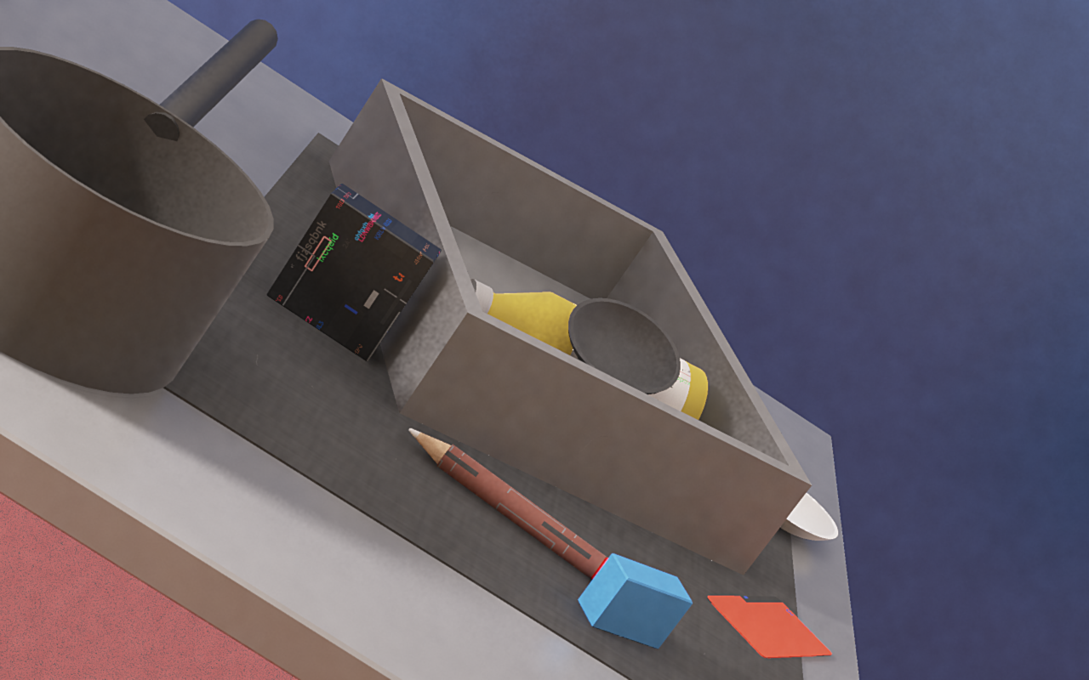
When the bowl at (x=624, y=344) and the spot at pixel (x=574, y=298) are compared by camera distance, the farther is the spot at pixel (x=574, y=298).
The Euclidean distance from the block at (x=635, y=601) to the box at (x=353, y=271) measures twenty-seven centimetres.
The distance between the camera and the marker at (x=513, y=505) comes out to one hundred nineteen centimetres.
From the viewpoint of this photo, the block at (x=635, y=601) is one hundred fourteen centimetres away.
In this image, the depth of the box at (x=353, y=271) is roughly one hundred twenty-five centimetres.
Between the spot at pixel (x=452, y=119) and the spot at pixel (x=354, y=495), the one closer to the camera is the spot at pixel (x=354, y=495).
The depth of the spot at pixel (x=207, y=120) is one hundred forty-eight centimetres.
